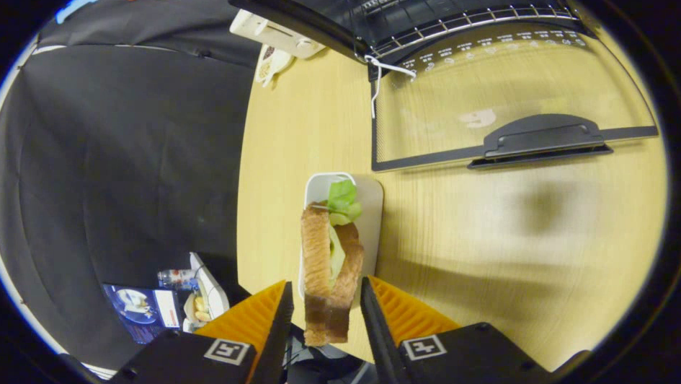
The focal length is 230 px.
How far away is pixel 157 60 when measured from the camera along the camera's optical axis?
0.618 meters

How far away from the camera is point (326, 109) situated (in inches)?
12.43

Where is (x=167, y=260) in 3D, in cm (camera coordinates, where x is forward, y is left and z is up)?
(79.8, 78.6, -36.7)

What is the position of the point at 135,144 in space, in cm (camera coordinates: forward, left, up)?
(66.4, 85.9, 23.1)

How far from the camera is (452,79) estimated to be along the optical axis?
0.180 m

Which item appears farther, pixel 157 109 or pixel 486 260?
pixel 157 109

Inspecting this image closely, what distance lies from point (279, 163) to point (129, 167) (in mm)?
823

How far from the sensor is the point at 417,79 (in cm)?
20.8

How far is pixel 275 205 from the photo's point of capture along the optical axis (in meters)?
0.390

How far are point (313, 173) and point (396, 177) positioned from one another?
137 mm

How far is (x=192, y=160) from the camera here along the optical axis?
2.795 feet

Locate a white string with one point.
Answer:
[380, 66]

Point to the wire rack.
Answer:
(470,19)

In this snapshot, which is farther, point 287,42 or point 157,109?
point 157,109

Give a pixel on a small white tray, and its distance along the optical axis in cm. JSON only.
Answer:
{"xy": [371, 216], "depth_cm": 22.6}

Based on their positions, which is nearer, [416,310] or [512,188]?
[416,310]

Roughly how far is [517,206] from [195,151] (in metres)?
1.073

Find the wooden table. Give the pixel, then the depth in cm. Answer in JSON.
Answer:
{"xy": [506, 252], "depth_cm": 14.8}

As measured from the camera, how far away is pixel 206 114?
2.817ft

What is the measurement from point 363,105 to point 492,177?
180 mm

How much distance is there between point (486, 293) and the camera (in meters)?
0.151

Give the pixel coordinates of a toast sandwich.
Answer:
[330, 266]
